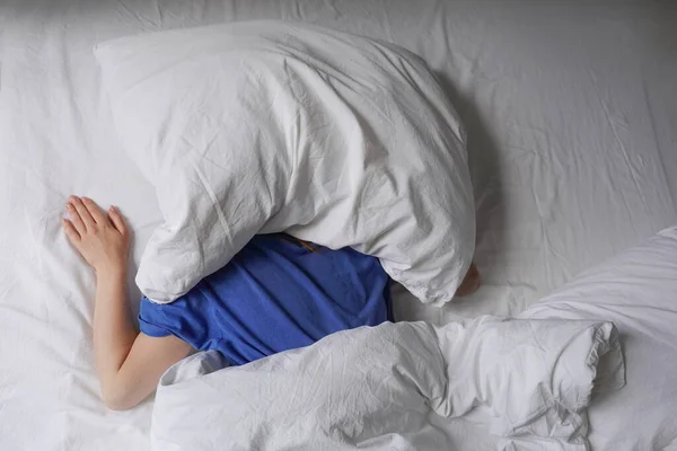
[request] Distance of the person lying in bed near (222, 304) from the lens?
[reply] Depth: 175.8cm.
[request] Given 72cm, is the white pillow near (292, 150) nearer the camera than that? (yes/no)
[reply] No.
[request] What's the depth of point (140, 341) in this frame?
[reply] 175.9cm or so.
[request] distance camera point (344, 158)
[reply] It's roughly 171.6cm from the lens.
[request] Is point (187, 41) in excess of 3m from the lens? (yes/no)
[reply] No.
